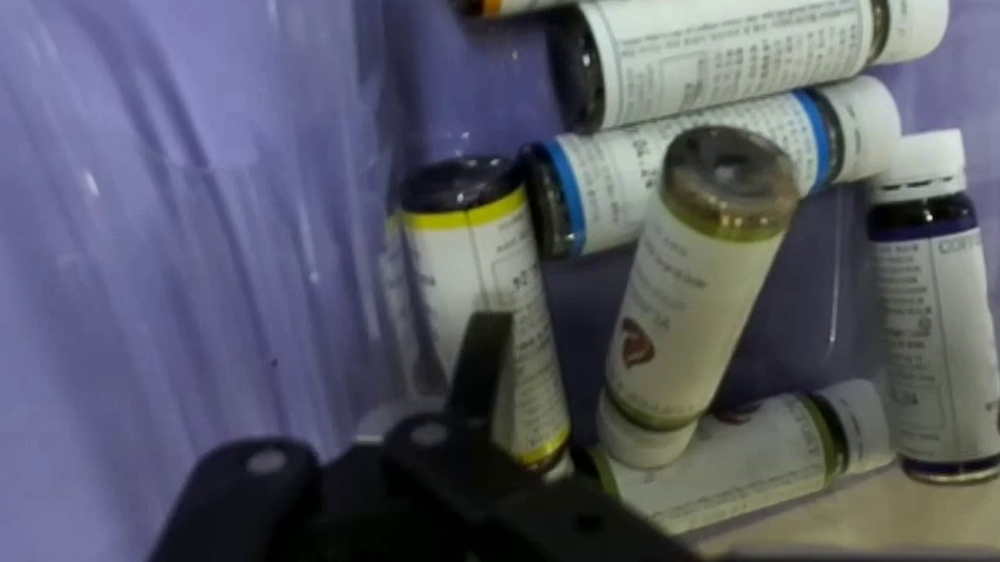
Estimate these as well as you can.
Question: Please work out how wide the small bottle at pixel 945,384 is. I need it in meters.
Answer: 0.023

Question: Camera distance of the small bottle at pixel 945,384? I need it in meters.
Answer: 0.203

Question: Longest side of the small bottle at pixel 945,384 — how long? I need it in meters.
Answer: 0.078

